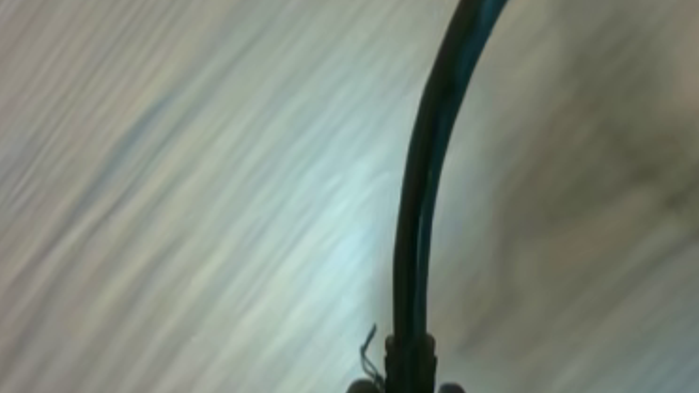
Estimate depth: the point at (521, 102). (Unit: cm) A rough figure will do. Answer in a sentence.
Measured from the camera, the point at (521, 102) is 17 cm away.
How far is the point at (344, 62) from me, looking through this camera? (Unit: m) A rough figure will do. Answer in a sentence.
The point at (344, 62) is at a depth of 0.18 m.
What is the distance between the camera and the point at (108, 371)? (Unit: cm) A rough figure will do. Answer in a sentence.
The point at (108, 371) lies at roughly 20 cm from the camera.
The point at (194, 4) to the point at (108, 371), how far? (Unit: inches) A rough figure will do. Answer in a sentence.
The segment joining the point at (194, 4) and the point at (108, 371) has a length of 5 in.
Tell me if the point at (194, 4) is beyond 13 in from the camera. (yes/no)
No.
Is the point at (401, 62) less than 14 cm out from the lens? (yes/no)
No.
